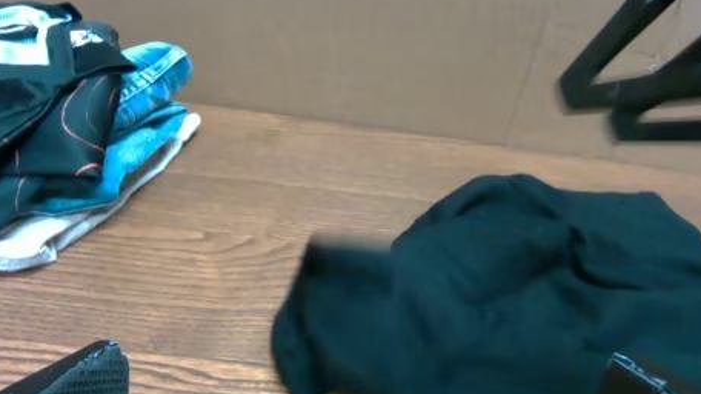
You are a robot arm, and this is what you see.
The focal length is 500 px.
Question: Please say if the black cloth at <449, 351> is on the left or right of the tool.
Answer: Right.

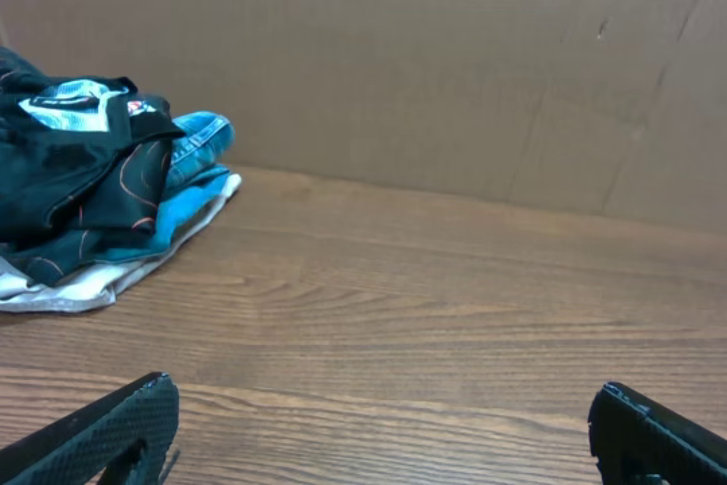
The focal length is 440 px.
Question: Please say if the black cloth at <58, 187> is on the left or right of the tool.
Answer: Left.

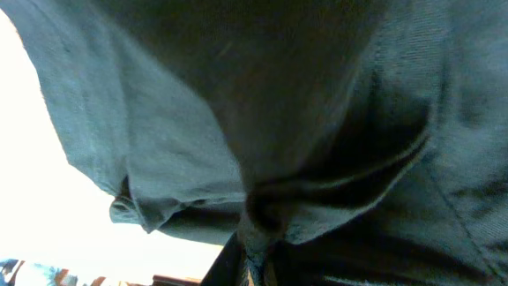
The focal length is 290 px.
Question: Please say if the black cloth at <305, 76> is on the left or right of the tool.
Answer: Right.

